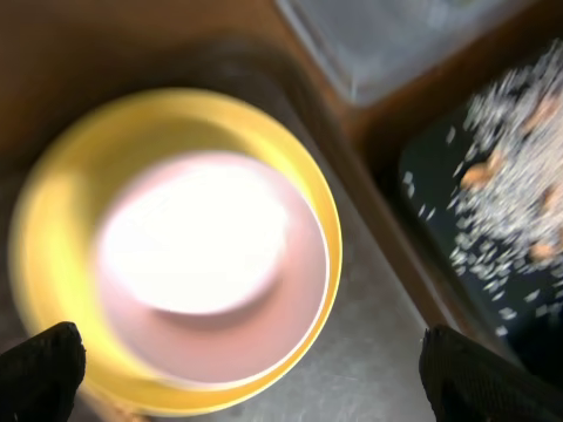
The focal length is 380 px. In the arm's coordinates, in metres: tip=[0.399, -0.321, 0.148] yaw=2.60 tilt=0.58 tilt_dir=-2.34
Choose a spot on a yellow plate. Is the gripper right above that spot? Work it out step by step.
Yellow plate: pixel (163, 123)
Spot straight below the gripper: (212, 290)
Error right in the picture ~ -0.033 m
Error up in the picture ~ 0.104 m
Picture right, in the arm's axes = (cos(yaw), sin(yaw)) = (cos(2.60), sin(2.60)) = (-0.857, 0.516)
Picture up, in the arm's axes = (-sin(yaw), cos(yaw)) = (-0.516, -0.857)
Move = error right * picture right + error up * picture up = -0.033 * (-0.857, 0.516) + 0.104 * (-0.516, -0.857) = (-0.025, -0.106) m
Goal = tip + move = (0.399, -0.321) + (-0.025, -0.106) = (0.374, -0.427) m
Length of the move = sqrt((-0.025)**2 + (-0.106)**2) = 0.109 m
Lined up (within 0.02 m)? 0.109 >= 0.02, so no
